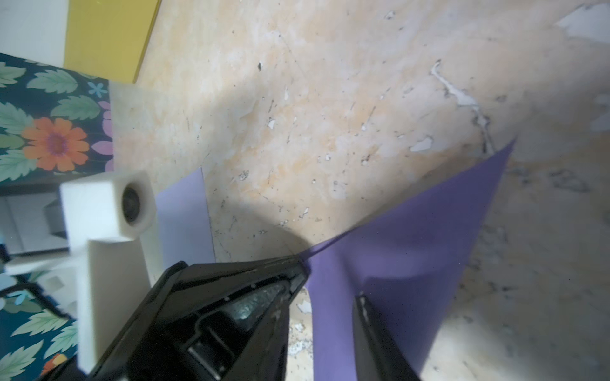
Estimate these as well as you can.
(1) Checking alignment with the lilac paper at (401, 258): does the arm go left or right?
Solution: Right.
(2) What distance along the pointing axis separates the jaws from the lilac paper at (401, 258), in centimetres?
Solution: Approx. 2.0 centimetres.
